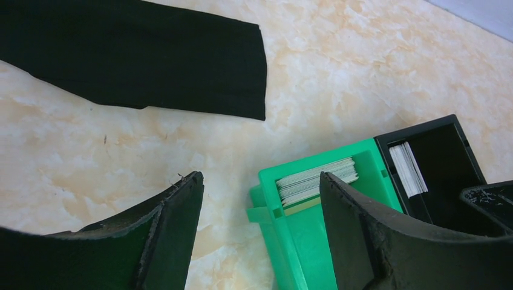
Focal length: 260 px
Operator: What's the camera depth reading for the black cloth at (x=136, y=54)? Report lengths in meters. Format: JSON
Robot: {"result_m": 0.270}
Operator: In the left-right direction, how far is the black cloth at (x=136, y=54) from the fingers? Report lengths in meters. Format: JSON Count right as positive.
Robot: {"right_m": -0.130}
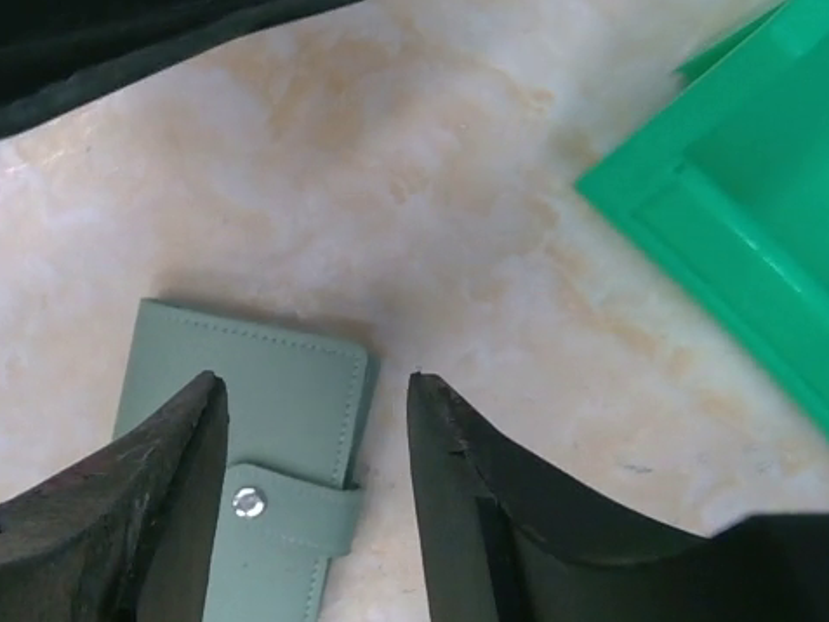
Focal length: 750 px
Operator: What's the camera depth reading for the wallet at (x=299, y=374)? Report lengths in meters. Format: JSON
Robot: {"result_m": 0.226}
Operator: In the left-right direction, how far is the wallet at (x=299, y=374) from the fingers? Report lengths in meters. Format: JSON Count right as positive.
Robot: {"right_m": -0.008}
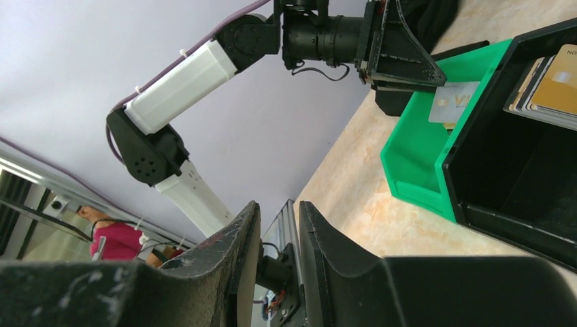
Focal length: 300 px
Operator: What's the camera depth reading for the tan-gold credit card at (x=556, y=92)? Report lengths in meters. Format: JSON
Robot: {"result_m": 0.226}
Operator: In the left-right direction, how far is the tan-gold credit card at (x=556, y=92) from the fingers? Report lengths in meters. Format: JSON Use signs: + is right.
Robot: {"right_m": 0.212}
